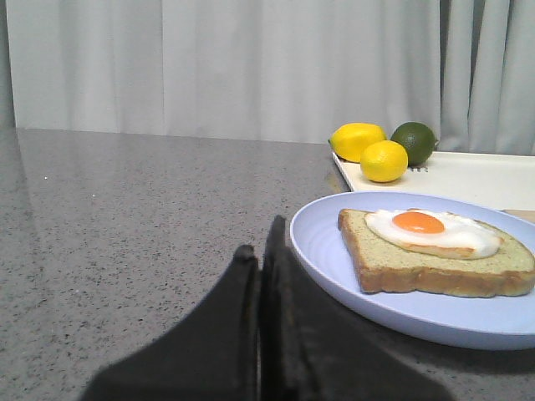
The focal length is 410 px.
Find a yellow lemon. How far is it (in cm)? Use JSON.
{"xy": [385, 159], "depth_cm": 53.7}
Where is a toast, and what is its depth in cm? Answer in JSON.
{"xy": [387, 267], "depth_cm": 29.6}
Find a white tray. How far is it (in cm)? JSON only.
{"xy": [496, 181], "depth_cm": 58.6}
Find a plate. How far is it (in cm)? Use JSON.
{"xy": [461, 327], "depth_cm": 22.1}
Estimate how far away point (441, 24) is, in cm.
72.0
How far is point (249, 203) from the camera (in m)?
0.473
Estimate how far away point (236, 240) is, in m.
0.381
